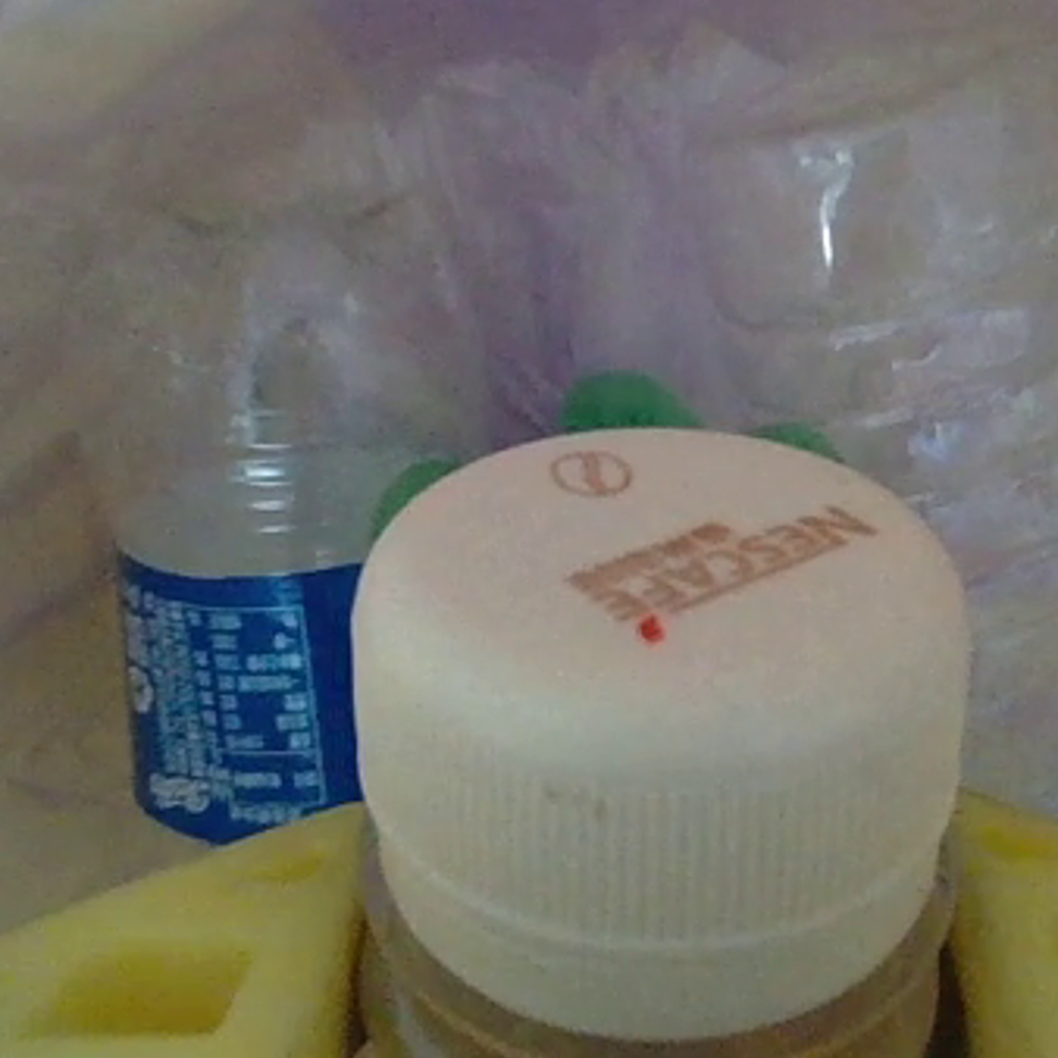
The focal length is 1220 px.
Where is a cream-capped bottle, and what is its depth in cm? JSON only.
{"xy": [665, 658], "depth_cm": 6.6}
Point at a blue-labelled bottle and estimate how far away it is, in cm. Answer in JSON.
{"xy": [242, 674], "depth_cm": 16.2}
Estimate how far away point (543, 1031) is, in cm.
6.6
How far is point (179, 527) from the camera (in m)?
0.17
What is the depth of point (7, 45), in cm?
11.2
